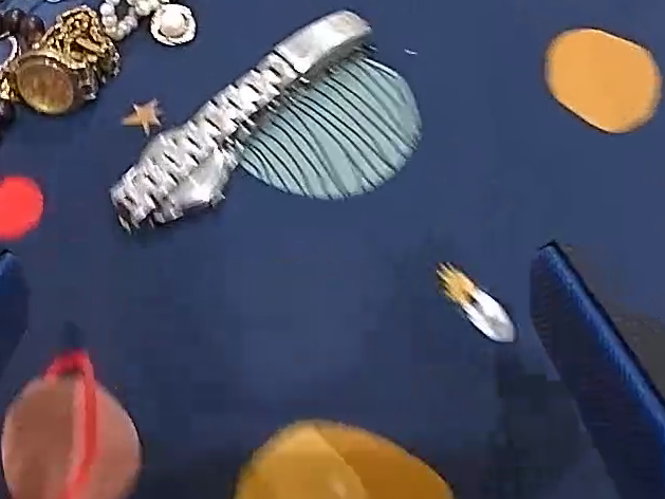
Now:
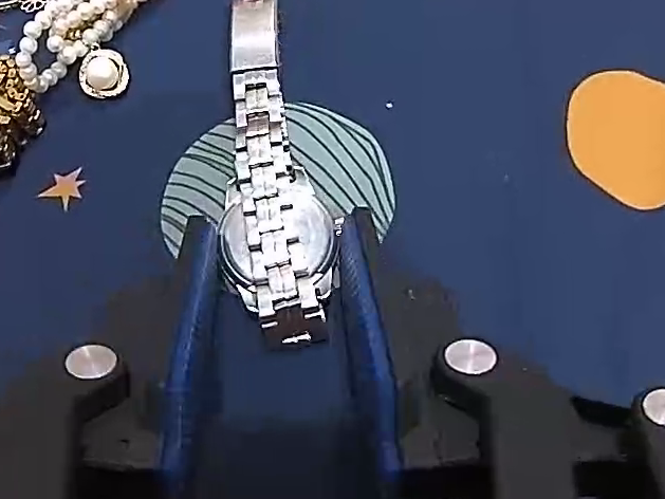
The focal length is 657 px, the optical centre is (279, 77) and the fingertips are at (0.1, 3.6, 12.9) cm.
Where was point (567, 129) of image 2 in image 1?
[547, 70]
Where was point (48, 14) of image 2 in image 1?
out of view
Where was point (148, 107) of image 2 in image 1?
[210, 52]
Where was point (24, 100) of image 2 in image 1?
[108, 43]
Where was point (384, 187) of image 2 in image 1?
[412, 114]
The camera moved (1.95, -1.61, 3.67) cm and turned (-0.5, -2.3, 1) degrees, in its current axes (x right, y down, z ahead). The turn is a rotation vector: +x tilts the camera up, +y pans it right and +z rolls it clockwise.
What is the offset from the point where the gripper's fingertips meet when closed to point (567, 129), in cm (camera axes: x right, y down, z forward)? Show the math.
Match in image 1: (547, 70)
Lens distortion: noticeable, but triangulation still works here
Without the rotation = (547, 70) rotated by (0.5, 2.3, -1) degrees = (578, 59)
Shift in y = 59 − 129 = -70 px
Pixels from centre = 59 − 77 = -18 px
Depth = (focal length × move down − pixels from centre × move ahead) ÷ shift = (657 × (-1.61) − (-18) × 3.67) ÷ (-70) = (-1057.77 − (-66.06)) ÷ (-70) = -991.71 ÷ (-70) = 14.2 cm
Right of the camera ≈ 6.7 cm
Down from the camera ≈ 1.2 cm
From the fingertips = (right, down, depth) − fingertips = (6.7, 1.2, 14.2) − (0.1, 3.6, 12.9) = (6.6, -2.4, 1.3) cm
If I closed now, would that point be between the fingertips? no
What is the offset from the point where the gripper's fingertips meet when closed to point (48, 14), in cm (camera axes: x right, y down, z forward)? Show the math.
Match in image 1: out of view, so can't triangulate
Estimated depth ≈ 15.4 cm
Right of the camera ≈ -5.7 cm
Down from the camera ≈ -1.6 cm
From the fingertips = (right, down, depth) − fingertips = (-5.7, -1.6, 15.4) − (0.1, 3.6, 12.9) = (-5.8, -5.2, 2.5) cm
If I closed now, would that point be between the fingertips? no
